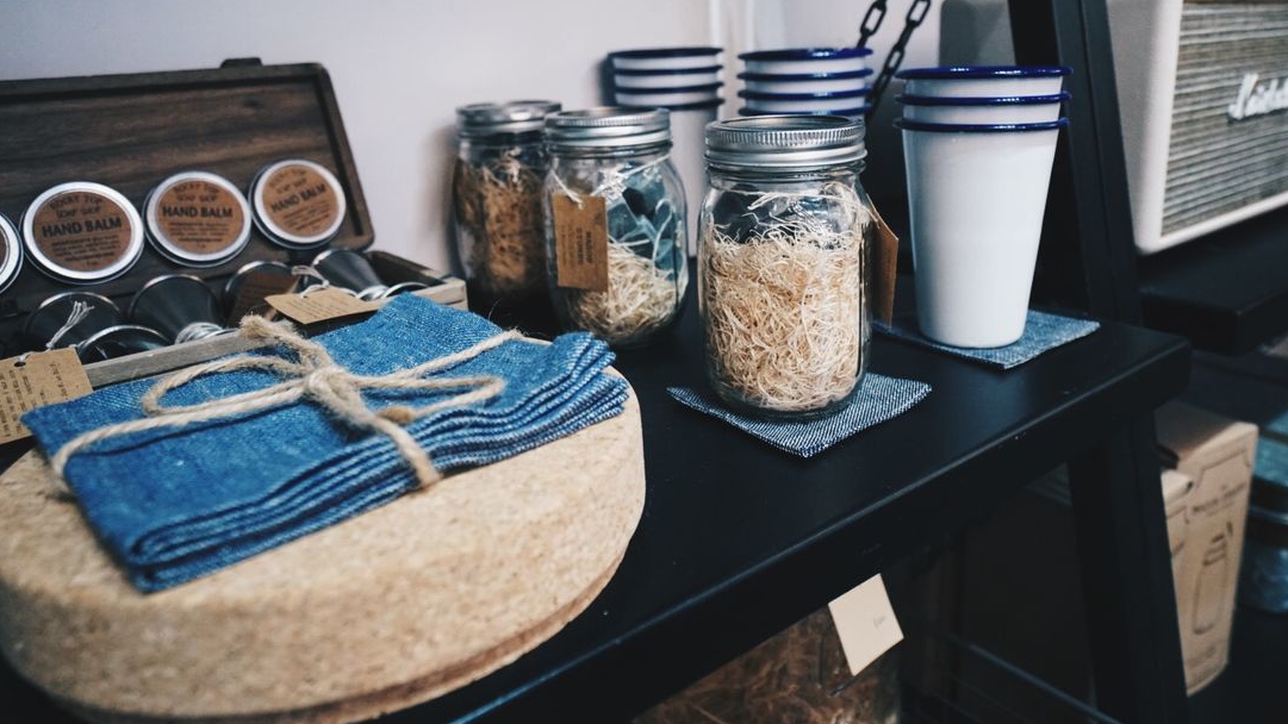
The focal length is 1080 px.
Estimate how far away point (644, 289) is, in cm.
53.8
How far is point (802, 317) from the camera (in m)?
0.436
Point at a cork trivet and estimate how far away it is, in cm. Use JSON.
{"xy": [311, 595], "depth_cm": 28.8}
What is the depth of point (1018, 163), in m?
0.498
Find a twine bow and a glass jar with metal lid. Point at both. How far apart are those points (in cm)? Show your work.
Twine bow: at (312, 388), depth ≈ 37.2 cm
Glass jar with metal lid: at (784, 264), depth ≈ 43.4 cm
Gap in the image plane ≈ 17.2 cm
Depth gap = 43.4 - 37.2 = 6.2 cm
Straight-line distance = sqrt(gap in the image plane^2 + depth gap^2) = sqrt(17.2^2 + 6.2^2) = 18.3 cm
